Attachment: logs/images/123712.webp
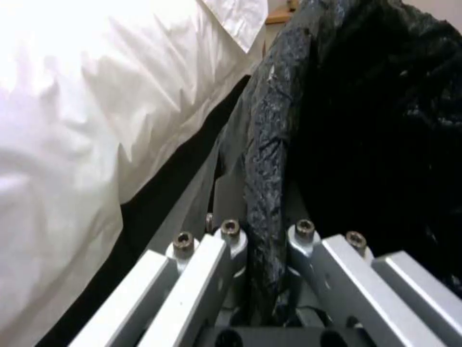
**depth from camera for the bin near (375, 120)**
18.2 cm

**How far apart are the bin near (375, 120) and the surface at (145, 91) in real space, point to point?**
33.0 cm

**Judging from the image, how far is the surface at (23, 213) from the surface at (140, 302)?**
24.4 cm

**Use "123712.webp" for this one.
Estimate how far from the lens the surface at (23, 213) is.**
23.2 cm

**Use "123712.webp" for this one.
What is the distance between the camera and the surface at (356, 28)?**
13.7 cm

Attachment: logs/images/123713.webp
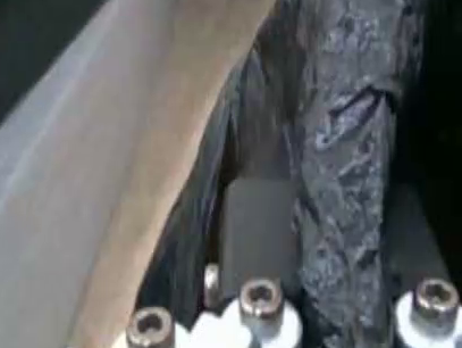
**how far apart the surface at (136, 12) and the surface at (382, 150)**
64.1 cm

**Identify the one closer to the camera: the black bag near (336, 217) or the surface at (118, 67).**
The black bag near (336, 217)

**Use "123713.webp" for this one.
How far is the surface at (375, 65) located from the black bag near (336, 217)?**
2.3 cm

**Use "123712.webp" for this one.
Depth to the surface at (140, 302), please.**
6.9 cm

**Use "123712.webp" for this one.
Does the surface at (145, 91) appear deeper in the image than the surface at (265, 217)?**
Yes

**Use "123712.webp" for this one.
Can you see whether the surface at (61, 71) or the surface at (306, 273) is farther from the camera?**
The surface at (61, 71)

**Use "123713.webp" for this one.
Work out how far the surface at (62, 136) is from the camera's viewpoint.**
52.1 cm

